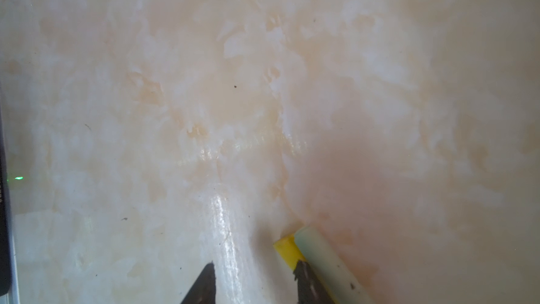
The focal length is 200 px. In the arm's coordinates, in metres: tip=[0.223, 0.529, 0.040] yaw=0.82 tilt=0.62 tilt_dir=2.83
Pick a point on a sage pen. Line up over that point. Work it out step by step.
Sage pen: pixel (339, 284)
Spot straight below the gripper: (264, 255)
Offset right in the picture ≈ 0.039 m
Offset up in the picture ≈ -0.005 m
Picture right, in the arm's axes = (cos(yaw), sin(yaw)) = (cos(0.82), sin(0.82)) = (0.682, 0.731)
Picture up, in the arm's axes = (-sin(yaw), cos(yaw)) = (-0.731, 0.682)
Move = offset right × picture right + offset up × picture up = 0.039 × (0.682, 0.731) + (-0.005) × (-0.731, 0.682) = (0.030, 0.025) m
New position = tip + move = (0.223, 0.529) + (0.030, 0.025) = (0.253, 0.554) m
Length of the move = √(0.030² + 0.025²) = 0.039 m
Lined up before the move (within 0.02 m)? 0.039 ≥ 0.02, so no
